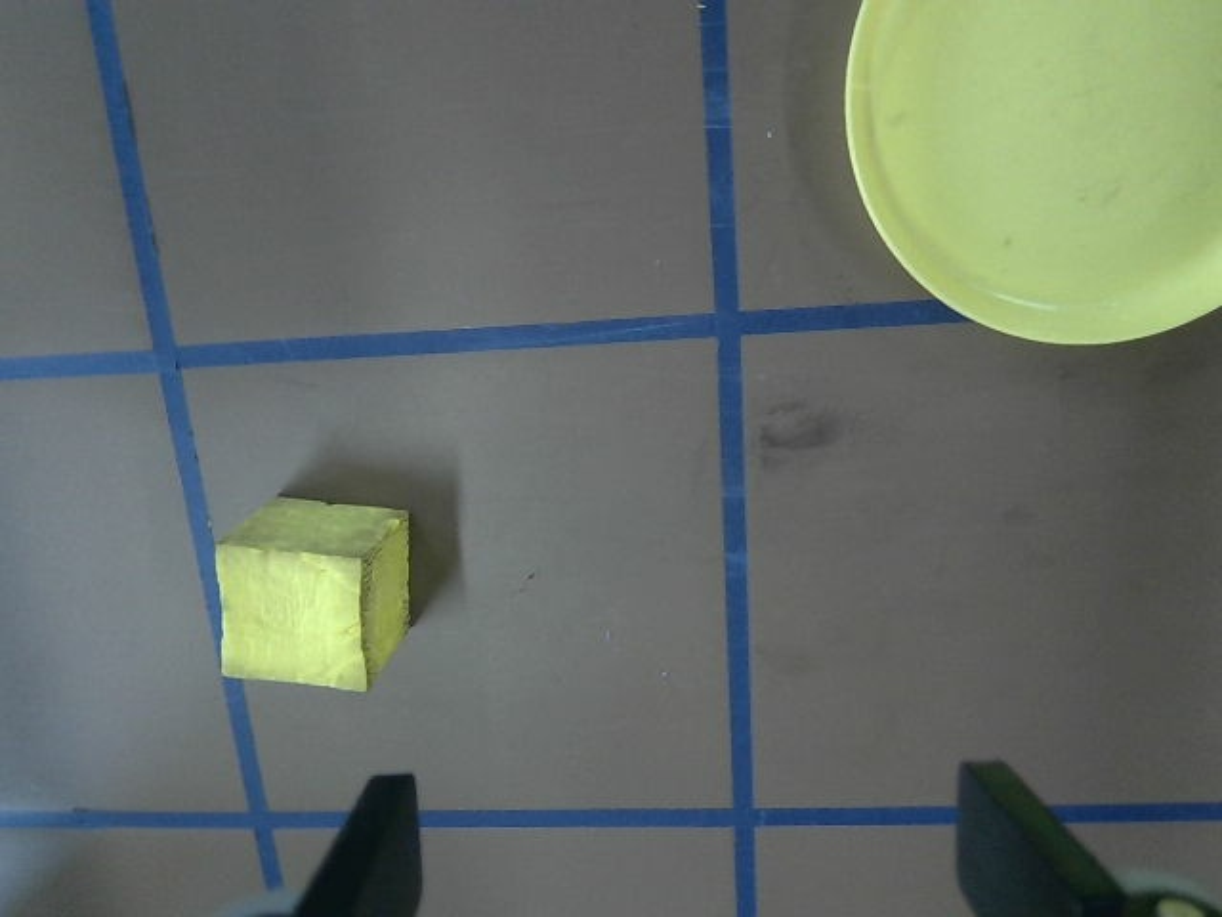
[request] To bring the block at pixel (312, 574) to the yellow plate at pixel (1037, 138), is the motion to the right or to the left in the image?
[reply] right
[request] The block at pixel (312, 574) stays where it is. Does the yellow plate at pixel (1037, 138) need to move up or down in the image to get there?
[reply] down
[request] Based on the photo, is the block at pixel (312, 574) too wide to grip with fingers that open to 10 cm?
[reply] no
